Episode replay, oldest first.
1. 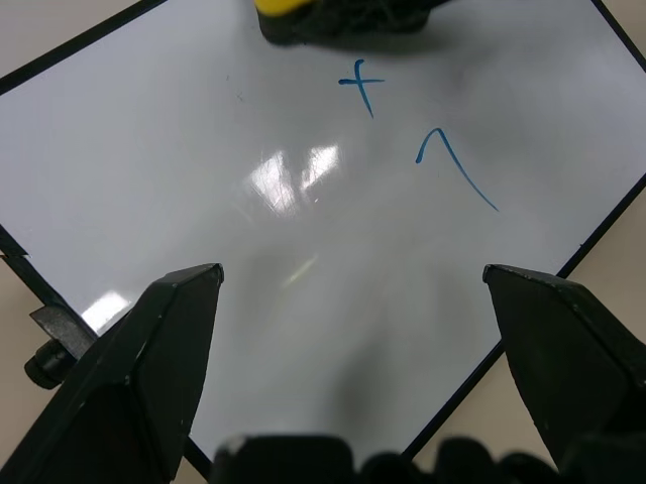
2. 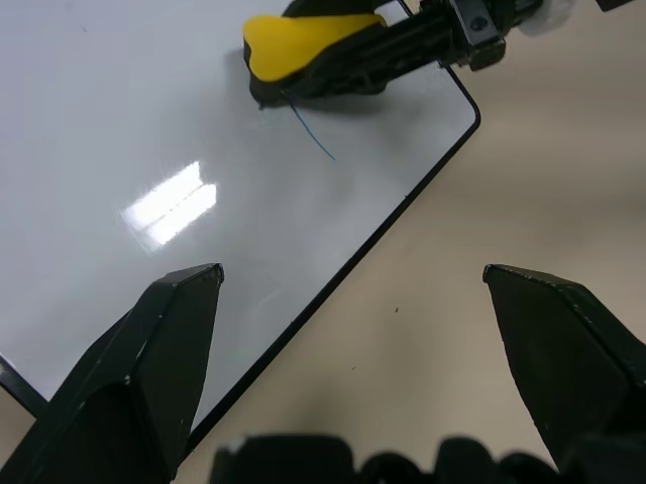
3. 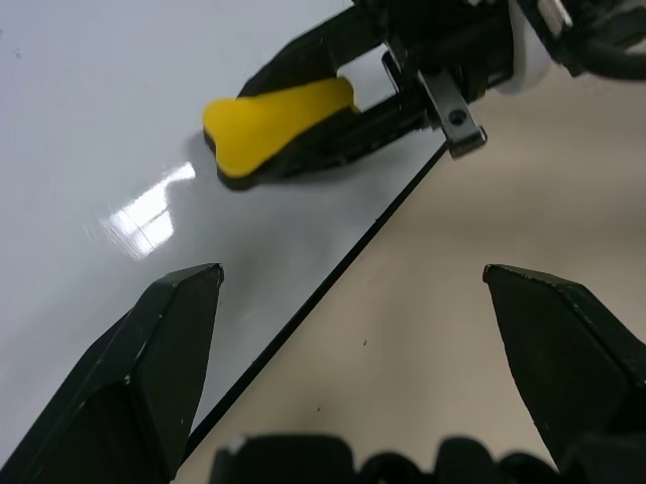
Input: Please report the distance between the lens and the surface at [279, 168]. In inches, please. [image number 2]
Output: 7.1 in
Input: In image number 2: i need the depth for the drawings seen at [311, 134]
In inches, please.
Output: 7.6 in
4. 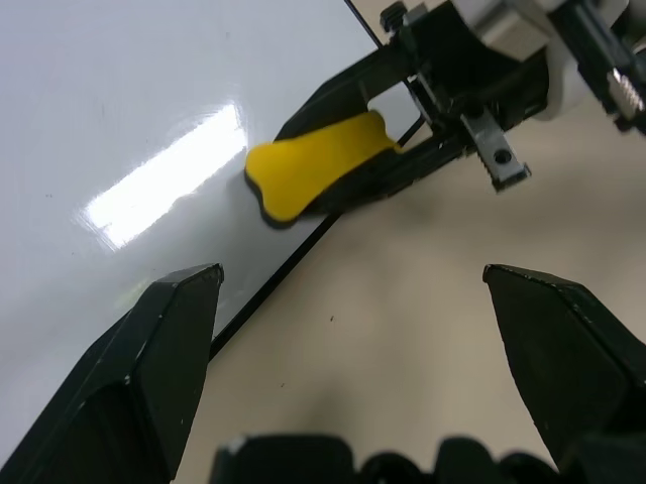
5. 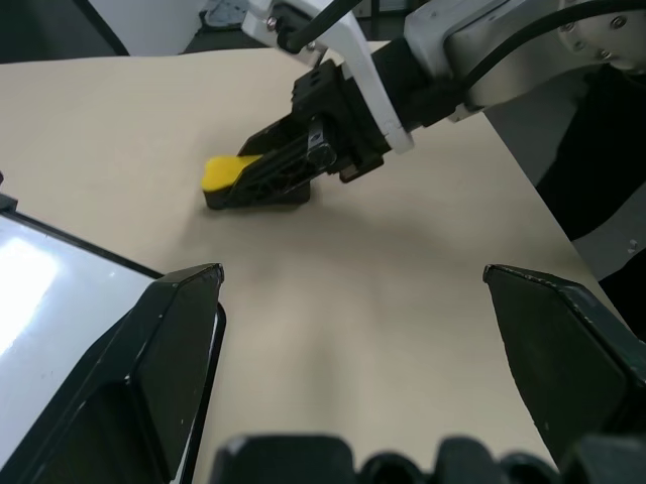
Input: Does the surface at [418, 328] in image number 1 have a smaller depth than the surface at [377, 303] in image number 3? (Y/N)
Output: Y
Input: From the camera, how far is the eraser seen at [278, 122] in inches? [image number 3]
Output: 6.6 in
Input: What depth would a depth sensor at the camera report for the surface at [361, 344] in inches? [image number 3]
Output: 6.8 in
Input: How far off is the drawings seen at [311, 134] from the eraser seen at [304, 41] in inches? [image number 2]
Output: 1.6 in
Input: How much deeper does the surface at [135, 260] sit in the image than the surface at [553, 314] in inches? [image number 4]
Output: 3.2 in
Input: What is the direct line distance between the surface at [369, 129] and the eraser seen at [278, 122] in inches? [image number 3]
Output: 1.6 in
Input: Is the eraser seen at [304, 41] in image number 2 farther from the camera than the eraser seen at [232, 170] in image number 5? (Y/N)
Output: N
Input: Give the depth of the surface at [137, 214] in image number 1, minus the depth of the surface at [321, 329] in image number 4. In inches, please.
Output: -1.1 in
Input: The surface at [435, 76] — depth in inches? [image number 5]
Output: 7.9 in
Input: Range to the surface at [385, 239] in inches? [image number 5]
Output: 9.7 in
